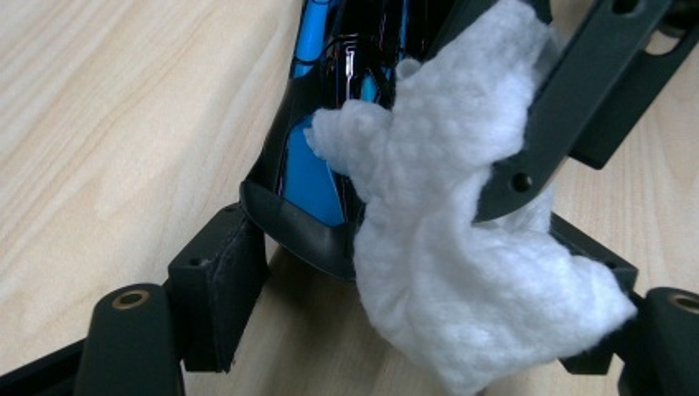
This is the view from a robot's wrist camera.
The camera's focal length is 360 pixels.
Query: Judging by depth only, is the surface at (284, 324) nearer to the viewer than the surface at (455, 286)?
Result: No
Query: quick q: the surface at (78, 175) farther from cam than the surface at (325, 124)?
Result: Yes
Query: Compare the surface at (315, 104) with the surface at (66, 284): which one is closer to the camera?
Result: The surface at (315, 104)
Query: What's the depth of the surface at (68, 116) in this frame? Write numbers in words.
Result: Thirteen centimetres
